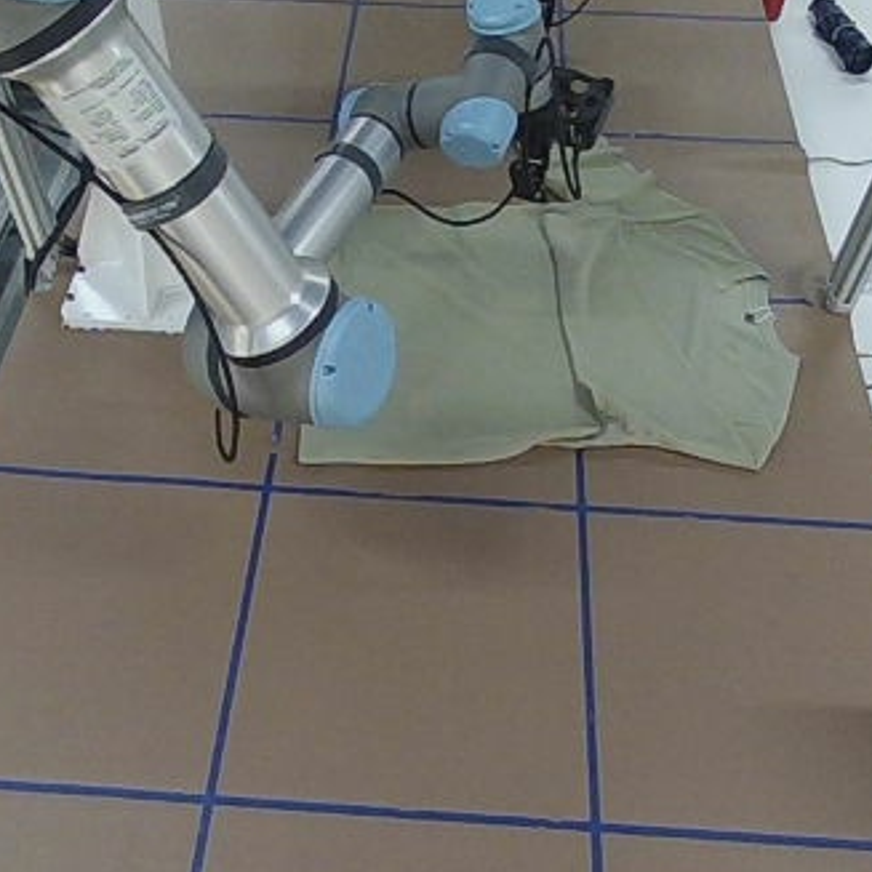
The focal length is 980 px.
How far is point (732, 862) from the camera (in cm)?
98.8
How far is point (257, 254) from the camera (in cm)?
77.9
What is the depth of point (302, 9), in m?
1.95
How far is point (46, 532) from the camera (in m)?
1.22
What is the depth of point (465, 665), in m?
1.11
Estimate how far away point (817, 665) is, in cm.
111.5
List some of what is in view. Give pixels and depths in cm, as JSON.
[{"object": "folded dark blue umbrella", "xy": [846, 38], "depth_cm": 200.4}]
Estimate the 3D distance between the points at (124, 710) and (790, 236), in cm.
122.3
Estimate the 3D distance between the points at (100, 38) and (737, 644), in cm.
88.7
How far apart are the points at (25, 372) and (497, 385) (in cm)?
65.3
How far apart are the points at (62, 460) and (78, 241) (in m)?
0.37
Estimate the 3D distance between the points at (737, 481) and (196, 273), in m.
0.78
